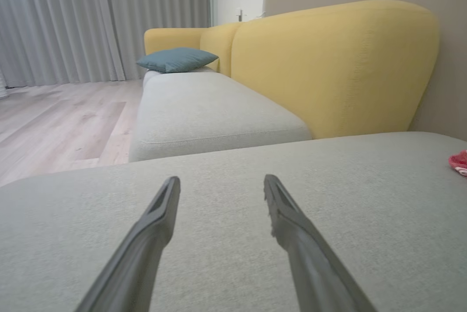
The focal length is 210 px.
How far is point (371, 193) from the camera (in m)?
0.29
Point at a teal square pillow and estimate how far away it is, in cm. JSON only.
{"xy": [182, 59], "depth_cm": 155.0}
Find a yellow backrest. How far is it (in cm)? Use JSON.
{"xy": [338, 59], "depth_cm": 58.9}
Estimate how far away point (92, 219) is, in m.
0.27
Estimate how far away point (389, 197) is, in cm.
28.5
